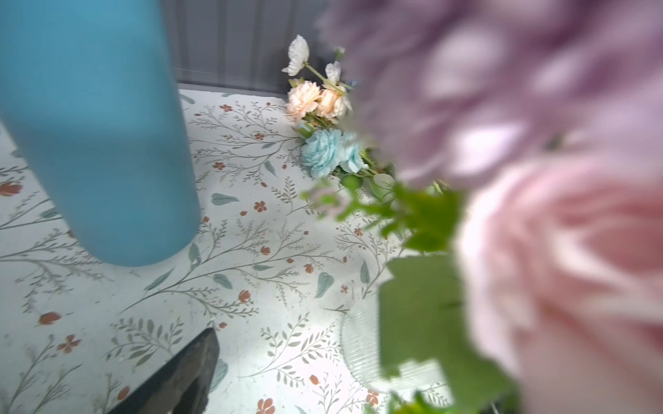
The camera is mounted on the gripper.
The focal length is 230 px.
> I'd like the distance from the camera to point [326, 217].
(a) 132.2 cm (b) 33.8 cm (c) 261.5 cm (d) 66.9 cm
b
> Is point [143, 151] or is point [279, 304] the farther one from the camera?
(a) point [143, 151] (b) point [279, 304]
b
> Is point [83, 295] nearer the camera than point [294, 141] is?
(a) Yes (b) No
a
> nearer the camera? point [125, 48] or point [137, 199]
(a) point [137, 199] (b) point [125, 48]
b
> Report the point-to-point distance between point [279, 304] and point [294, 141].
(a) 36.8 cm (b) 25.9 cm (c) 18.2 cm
b
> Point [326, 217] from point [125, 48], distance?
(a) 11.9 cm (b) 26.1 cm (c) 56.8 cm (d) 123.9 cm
b
